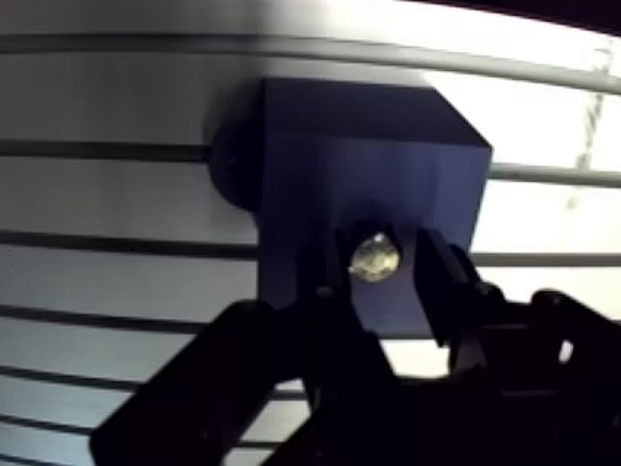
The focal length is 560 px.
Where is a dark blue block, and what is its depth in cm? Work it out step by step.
Position in the image: (375, 156)
Opposite edges: (261, 201), (476, 216)
Span in the image = sqrt((476 - 261)^2 + (216 - 201)^2) = 216 px
Physical span ≈ 7.2 cm
Distance from the camera = focal length * physical span / span in the image = 560 * 7.2 / 216 = 18.7 cm
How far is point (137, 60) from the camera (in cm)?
22.6
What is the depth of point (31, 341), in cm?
29.6
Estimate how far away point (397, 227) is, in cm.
18.1
